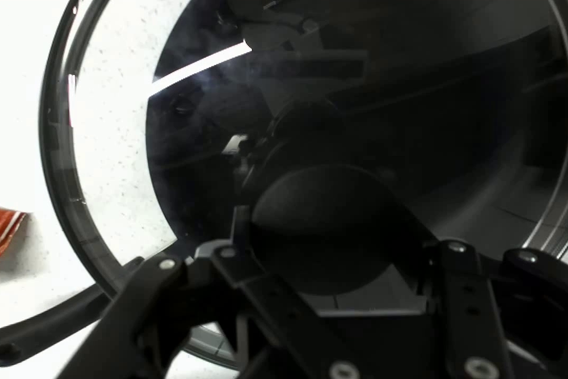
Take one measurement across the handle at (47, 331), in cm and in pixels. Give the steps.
Physical span ≈ 2.5 cm
Opposite edges: (39, 314), (53, 344)
Span in the image = √((53 − 39)² + (344 − 314)²) = 33 px
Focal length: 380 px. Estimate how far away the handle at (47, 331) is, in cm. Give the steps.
Depth = focal length × physical span ÷ span in the image = 380 × 2.5 ÷ 33 = 28.8 cm
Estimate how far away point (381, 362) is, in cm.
7.9
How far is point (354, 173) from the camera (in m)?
0.14
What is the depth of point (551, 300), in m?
0.11
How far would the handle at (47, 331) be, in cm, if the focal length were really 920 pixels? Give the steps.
Depth = focal length × physical span ÷ span in the image = 920 × 2.5 ÷ 33 = 69.7 cm
